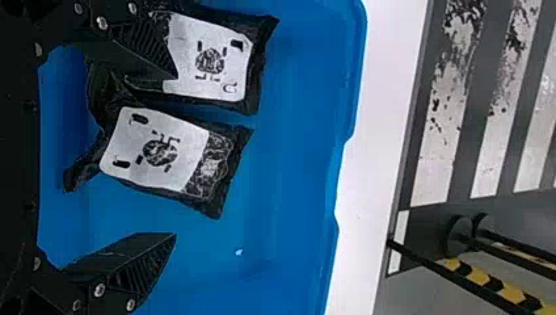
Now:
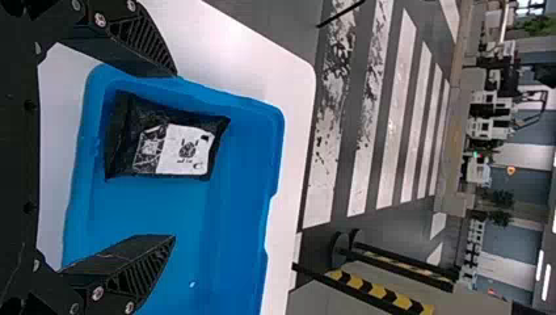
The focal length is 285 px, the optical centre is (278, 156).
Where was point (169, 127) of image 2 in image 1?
[173, 19]
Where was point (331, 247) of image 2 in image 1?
[446, 231]
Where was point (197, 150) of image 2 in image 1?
[226, 63]
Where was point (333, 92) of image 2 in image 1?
[458, 42]
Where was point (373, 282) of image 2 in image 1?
[504, 281]
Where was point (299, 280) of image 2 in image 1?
[404, 263]
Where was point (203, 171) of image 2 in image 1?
[240, 96]
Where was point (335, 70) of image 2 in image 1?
[462, 12]
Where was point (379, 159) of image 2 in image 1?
[523, 128]
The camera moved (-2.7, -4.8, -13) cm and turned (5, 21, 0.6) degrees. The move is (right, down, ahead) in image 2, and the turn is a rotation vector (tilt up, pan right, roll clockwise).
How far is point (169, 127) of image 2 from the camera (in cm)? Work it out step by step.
In image 1: (173, 19)
Lens distortion: small
Without the rotation = (173, 19) rotated by (-5, -21, -0.6) degrees = (35, 22)
Disparity in x = 35 − 169 = -134 px
Pixels from centre = 35 − 278 = -243 px
Depth = (focal length × move right − pixels from centre × move ahead) / disparity = (285 × (-2.7) − (-243) × (-13)) / (-134) = (-769.5 − 3159) / (-134) = -3928.5 / (-134) = 29.3 cm
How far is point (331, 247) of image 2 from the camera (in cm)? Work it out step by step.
In image 1: (446, 231)
Lens distortion: small
Without the rotation = (446, 231) rotated by (-5, -21, -0.6) degrees = (329, 246)
Disparity in x = 329 − 331 = -2 px, too small to triangulate
Depth ≈ 242.2 cm
